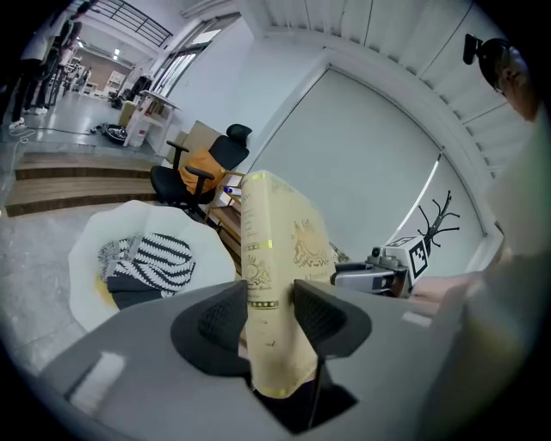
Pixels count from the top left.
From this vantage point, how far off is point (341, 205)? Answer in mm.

1263 mm

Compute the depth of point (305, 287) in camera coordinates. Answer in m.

0.087 m

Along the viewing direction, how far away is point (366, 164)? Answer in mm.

1125 mm

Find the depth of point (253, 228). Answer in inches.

4.5 in

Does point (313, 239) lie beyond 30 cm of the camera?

no

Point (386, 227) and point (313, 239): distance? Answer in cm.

154.9 cm

